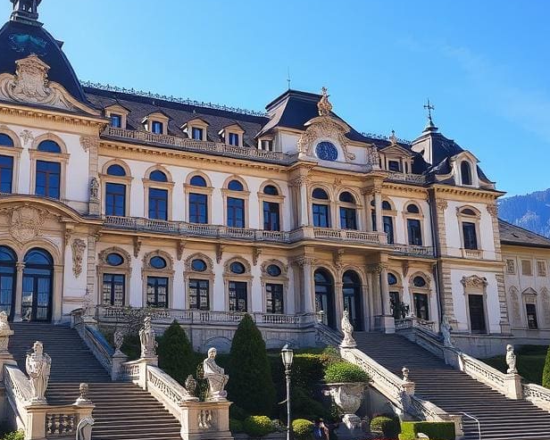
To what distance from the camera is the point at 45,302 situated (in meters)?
38.0

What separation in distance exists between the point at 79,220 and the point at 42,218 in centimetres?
183

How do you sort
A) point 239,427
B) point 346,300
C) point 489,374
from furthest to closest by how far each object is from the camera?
point 346,300
point 489,374
point 239,427

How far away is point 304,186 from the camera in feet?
159

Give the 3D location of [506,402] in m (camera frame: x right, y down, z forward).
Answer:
(10.78, 8.52, 37.73)

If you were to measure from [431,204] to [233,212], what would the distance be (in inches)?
601

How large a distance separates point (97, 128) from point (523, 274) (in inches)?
1372

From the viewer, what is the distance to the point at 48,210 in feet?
124

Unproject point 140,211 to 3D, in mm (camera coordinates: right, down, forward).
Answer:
(-7654, -454, 44166)

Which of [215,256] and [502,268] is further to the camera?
[502,268]

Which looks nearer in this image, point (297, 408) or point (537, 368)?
point (297, 408)

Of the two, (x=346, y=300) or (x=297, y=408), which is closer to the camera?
(x=297, y=408)

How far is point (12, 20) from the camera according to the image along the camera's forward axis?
42.1 meters

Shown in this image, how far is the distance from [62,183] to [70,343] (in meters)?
9.25

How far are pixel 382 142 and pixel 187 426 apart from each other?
36059 mm

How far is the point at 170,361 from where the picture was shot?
109 feet

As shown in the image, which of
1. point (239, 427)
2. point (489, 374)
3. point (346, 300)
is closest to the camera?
point (239, 427)

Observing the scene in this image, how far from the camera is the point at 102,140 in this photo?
43.1 metres

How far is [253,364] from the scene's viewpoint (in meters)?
33.1

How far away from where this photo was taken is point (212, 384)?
27552 millimetres

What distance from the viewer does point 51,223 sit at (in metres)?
38.2

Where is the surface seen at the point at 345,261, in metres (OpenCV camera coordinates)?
(4.39, 2.54, 49.18)

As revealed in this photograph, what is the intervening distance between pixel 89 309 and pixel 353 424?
13481 mm
